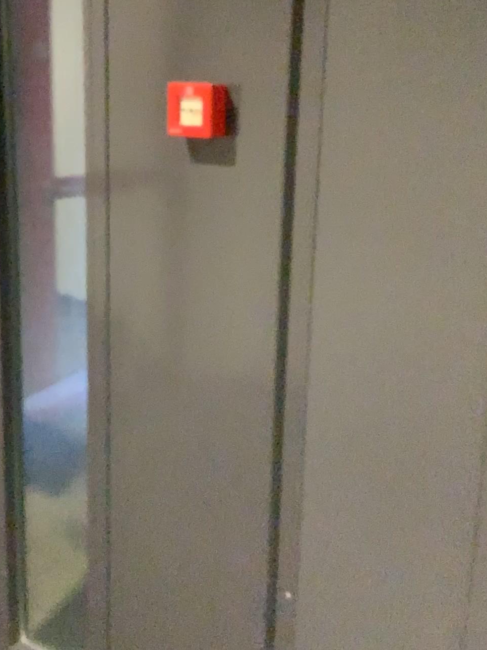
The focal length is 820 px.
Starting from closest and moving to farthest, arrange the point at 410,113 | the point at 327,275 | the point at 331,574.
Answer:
the point at 410,113 → the point at 327,275 → the point at 331,574

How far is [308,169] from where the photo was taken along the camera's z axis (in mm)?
1288

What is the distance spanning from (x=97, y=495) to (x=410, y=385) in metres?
0.75

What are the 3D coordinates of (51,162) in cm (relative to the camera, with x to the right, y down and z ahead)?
(-80, -67, 331)

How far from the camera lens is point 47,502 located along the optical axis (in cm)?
202

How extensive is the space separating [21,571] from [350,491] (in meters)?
0.99

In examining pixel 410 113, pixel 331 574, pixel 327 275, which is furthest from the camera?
pixel 331 574

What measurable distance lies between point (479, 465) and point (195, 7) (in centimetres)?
85

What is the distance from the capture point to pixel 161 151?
1412 mm

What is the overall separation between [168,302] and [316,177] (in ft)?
1.21

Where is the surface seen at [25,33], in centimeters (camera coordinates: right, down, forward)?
(-85, -113, 307)

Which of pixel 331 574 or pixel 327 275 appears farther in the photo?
pixel 331 574

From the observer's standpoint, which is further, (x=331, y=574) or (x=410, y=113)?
(x=331, y=574)

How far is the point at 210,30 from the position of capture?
130 cm

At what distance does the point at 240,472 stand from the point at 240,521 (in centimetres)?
10

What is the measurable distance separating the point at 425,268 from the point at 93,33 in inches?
28.7

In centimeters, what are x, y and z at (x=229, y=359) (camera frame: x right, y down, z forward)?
(-3, 6, 144)

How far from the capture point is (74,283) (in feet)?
11.5

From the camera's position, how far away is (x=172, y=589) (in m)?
1.65

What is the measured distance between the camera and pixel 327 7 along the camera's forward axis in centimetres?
121

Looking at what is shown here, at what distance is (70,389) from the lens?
349 cm

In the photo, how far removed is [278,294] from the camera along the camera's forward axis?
4.44 feet
